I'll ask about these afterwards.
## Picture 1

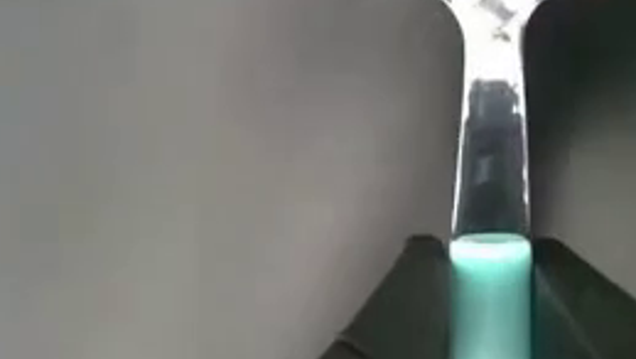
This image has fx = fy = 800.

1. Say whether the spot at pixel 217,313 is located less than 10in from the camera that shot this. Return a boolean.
True
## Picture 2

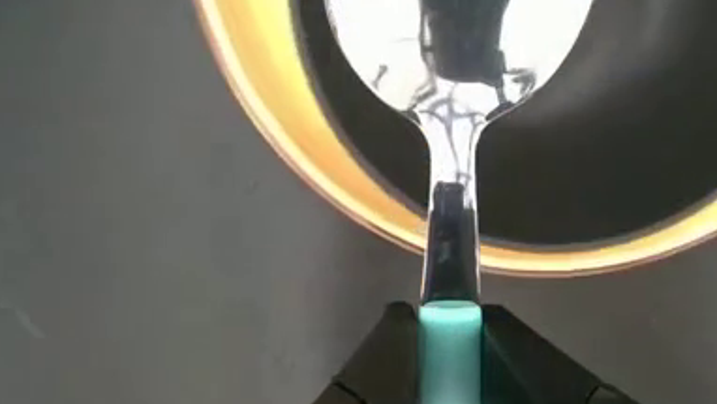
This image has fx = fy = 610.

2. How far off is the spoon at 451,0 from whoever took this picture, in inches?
Approximately 4.0in
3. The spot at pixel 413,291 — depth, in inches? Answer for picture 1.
Approximately 3.4in
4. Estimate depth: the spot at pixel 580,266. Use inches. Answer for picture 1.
Approximately 3.6in
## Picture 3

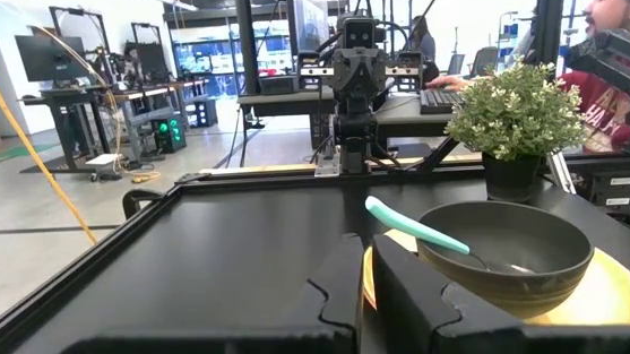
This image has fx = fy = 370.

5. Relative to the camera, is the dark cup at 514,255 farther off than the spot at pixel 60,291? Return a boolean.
False
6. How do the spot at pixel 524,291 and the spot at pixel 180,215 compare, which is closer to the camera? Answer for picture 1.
The spot at pixel 524,291
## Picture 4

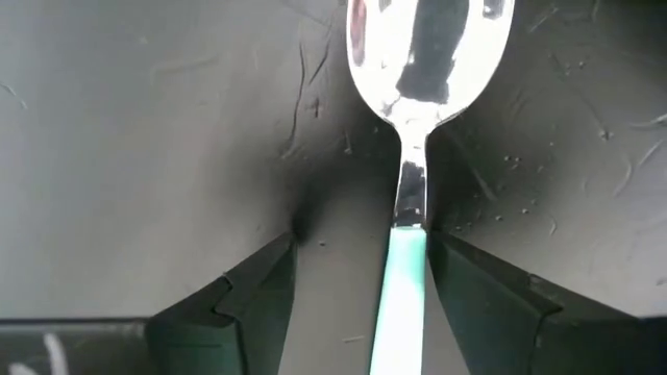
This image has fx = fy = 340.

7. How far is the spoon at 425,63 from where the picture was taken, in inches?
Approximately 3.3in
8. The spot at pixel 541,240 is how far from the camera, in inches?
Approximately 4.0in
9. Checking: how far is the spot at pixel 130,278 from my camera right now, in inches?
Approximately 4.9in
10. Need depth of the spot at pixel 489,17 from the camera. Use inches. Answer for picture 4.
Approximately 3.2in
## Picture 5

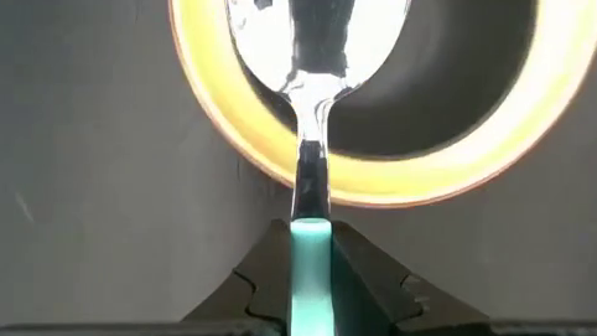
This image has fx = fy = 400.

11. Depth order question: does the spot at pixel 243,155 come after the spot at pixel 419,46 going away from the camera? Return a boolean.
True
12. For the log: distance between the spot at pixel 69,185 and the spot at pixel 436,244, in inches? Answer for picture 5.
Approximately 10.3in
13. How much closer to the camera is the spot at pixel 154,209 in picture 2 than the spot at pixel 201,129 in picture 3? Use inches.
217.3in
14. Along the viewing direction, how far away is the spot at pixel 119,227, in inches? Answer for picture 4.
Approximately 4.6in
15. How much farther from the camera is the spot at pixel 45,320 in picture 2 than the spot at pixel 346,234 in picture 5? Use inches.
7.5in
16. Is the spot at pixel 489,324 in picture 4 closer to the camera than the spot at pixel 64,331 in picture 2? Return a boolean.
True
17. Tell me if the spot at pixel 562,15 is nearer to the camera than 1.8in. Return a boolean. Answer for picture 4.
False
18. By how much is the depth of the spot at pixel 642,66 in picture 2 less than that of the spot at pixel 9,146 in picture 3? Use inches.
203.1in
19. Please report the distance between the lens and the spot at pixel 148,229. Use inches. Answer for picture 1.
Approximately 6.3in
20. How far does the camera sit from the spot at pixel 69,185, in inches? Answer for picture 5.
Approximately 10.7in
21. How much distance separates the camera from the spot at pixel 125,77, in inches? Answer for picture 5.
Approximately 10.5in
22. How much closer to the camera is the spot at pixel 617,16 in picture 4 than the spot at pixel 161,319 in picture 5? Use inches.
7.9in
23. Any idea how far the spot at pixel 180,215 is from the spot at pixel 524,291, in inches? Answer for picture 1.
Approximately 3.2in
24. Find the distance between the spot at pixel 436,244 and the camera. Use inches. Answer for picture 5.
Approximately 11.4in
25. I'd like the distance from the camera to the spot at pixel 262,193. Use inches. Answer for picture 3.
Approximately 29.1in
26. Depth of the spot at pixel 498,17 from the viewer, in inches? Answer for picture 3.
Approximately 155.1in
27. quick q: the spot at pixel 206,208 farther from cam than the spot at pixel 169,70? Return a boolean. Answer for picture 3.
False
